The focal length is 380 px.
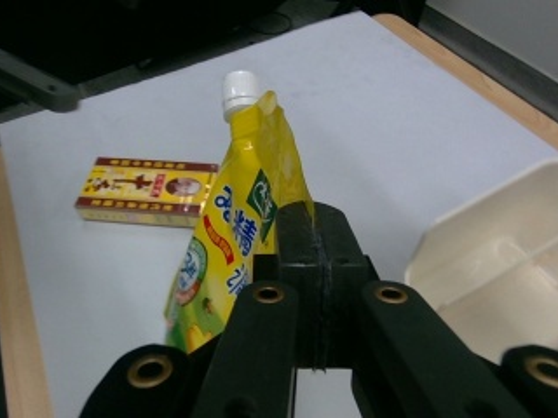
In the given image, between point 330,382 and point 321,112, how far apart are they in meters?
0.281

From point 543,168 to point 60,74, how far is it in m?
1.526

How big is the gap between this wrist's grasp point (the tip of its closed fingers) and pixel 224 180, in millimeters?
96

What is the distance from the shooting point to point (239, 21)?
5.029 ft

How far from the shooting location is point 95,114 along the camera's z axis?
43.0 centimetres

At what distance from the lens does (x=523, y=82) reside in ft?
4.476

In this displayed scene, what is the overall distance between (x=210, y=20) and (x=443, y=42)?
953 mm

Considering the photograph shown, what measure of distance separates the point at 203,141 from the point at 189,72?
0.129 meters

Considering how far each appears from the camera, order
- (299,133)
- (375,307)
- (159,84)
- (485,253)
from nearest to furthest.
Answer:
(375,307) → (485,253) → (299,133) → (159,84)

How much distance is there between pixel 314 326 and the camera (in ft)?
0.262

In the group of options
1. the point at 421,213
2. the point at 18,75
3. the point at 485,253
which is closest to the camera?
the point at 18,75

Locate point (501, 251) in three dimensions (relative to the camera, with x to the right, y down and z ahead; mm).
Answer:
(182, 35, 312)

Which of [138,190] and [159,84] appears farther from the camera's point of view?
[159,84]

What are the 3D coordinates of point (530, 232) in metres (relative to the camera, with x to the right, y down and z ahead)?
(0.196, 0.018, 0.297)

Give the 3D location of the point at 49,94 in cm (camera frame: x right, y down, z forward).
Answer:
(-11.0, -5.5, 17.8)

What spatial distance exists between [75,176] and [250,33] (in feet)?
4.715

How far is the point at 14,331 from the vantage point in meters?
0.295

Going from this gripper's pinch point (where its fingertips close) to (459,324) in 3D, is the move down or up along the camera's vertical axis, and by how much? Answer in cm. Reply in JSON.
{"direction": "down", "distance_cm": 7.8}

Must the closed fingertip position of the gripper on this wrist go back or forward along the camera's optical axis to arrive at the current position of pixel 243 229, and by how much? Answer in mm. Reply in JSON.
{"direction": "forward", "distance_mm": 75}

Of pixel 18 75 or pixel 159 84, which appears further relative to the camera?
pixel 159 84

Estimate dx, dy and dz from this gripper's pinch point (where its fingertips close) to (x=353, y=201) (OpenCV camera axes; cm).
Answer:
(6.1, -1.4, 23.9)

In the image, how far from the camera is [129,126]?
418 millimetres

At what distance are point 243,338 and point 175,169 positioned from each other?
1.013ft

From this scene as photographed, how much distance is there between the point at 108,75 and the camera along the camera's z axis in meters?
1.516

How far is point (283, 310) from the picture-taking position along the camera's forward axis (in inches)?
2.58

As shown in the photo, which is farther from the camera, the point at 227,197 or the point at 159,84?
the point at 159,84

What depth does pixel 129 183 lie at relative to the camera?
0.339 meters
